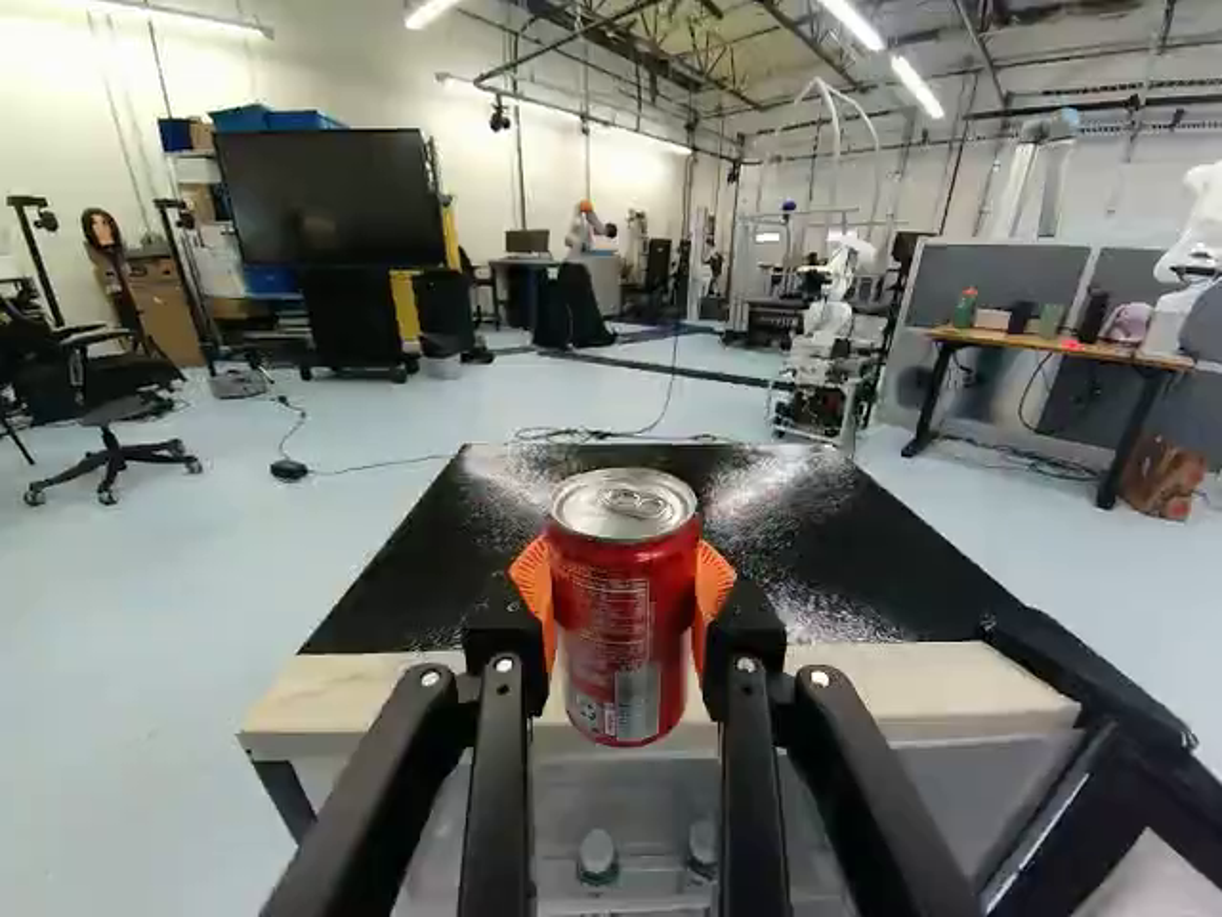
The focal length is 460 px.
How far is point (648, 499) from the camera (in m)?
0.19
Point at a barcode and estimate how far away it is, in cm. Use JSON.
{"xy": [638, 692], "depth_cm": 18.7}
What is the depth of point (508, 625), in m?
0.14
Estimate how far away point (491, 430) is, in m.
2.96
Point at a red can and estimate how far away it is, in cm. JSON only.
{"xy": [625, 524], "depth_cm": 17.0}
